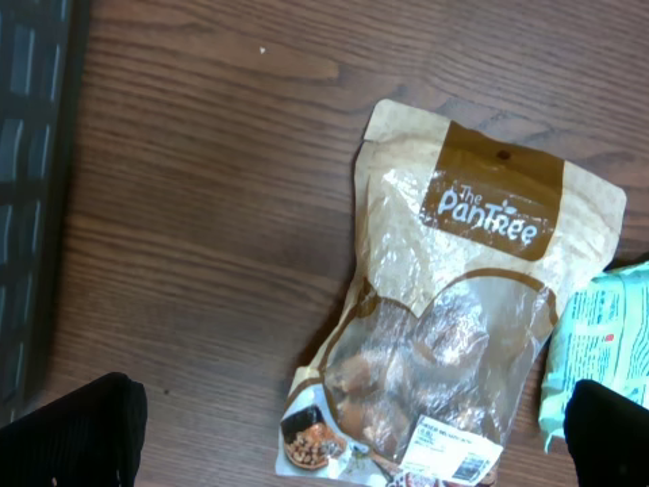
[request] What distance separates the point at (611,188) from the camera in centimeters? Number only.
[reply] 24.0
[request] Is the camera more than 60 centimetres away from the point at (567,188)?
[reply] No
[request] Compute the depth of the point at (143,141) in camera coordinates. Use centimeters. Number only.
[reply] 25.7
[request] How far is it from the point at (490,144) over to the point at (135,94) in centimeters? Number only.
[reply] 20.2
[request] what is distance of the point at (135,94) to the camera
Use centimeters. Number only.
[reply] 25.3
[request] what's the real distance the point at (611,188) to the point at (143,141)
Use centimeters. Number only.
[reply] 26.9
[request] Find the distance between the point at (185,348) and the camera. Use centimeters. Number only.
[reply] 27.6
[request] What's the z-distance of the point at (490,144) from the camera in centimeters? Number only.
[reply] 24.3
